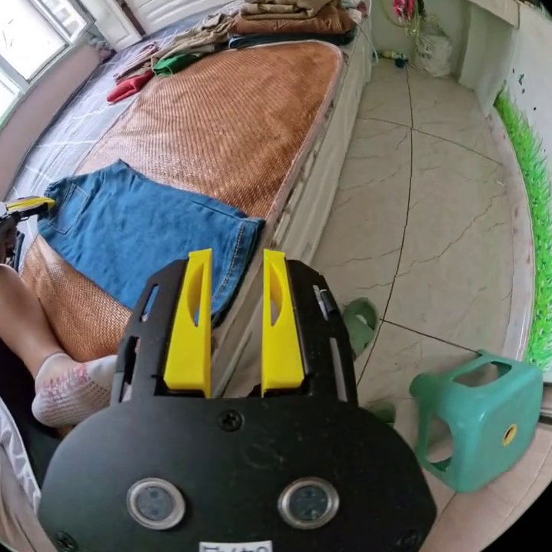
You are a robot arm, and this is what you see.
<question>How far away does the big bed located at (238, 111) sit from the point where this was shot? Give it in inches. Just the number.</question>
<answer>13.0</answer>
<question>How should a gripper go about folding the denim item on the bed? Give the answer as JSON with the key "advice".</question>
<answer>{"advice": "Pinch the fabric by an edge or corner, lift it gently, lay it over the other half, and smooth it flat without catching the mat underneath."}</answer>
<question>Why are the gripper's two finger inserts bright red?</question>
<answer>They're yellow, not red.</answer>
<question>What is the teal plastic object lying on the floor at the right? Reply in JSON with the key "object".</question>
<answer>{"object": "stool"}</answer>
